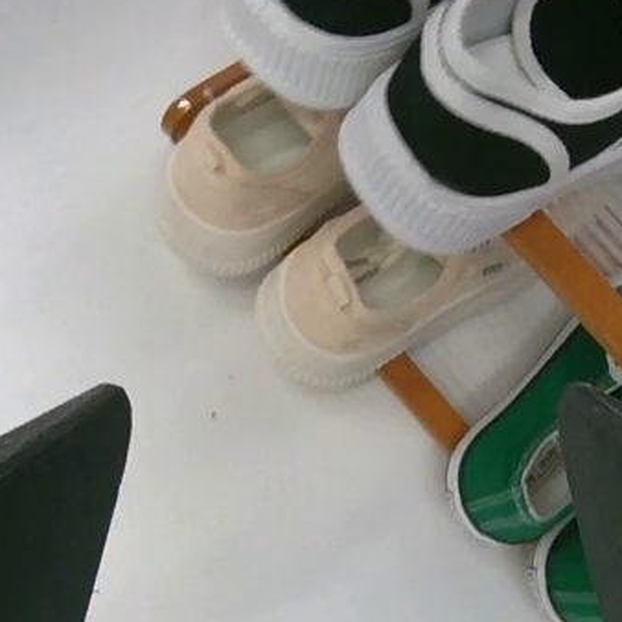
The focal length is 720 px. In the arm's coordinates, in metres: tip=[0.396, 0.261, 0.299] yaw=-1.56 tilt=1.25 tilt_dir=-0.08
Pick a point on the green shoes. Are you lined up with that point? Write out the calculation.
Green shoes: at (527, 475)
Spot straight below the gripper: (223, 513)
Offset right in the image: about 0.136 m
Offset up in the image: about 0.013 m
Image right, in the arm's axes = (cos(yaw), sin(yaw)) = (cos(-1.56), sin(-1.56)) = (0.011, -1.000)
Image up, in the arm's axes = (-sin(yaw), cos(yaw)) = (1.000, 0.011)
Move = offset right * image right + offset up * image up = 0.136 * (0.011, -1.000) + 0.013 * (1.000, 0.011) = (0.014, -0.136) m
New position = tip + move = (0.396, 0.261) + (0.014, -0.136) = (0.410, 0.125) m
Distance to move = sqrt(0.014^2 + (-0.136)^2) = 0.137 m
Lined up (within 0.02 m)? 0.137 >= 0.02, so no
